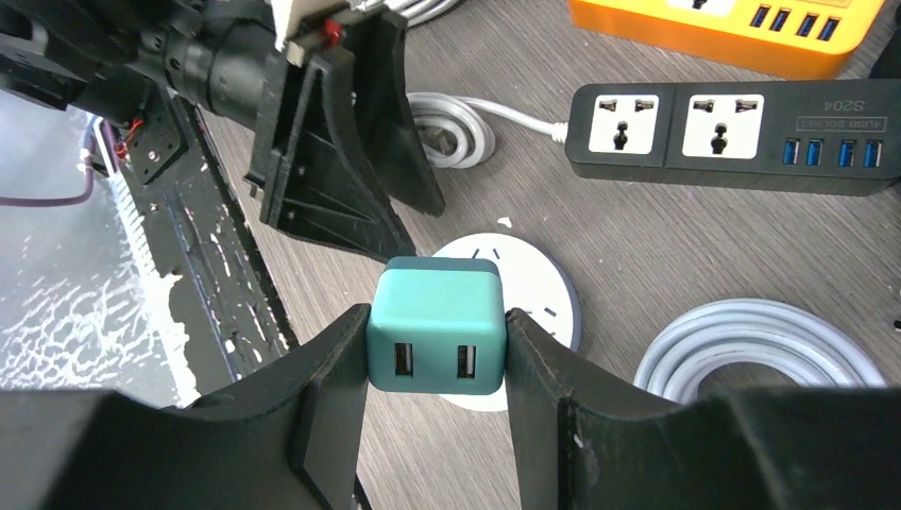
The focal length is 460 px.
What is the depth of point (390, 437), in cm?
32.6
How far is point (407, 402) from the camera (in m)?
0.324
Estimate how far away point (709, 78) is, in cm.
27.3
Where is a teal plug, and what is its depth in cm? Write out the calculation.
Position in the image: (436, 328)
Edges: (369, 322), (505, 328)
Span in the image = √((505 - 369)² + (328 - 322)²) = 136 px
Physical span ≈ 3.7 cm
Distance from the camera = focal length × physical span / span in the image = 460 × 3.7 / 136 = 12.5 cm
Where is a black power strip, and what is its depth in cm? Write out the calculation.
Position in the image: (802, 137)
Edges: (733, 83), (733, 187)
Span in the image = 187 - 83 = 104 px
Physical span ≈ 5.4 cm
Distance from the camera = focal length × physical span / span in the image = 460 × 5.4 / 104 = 23.9 cm
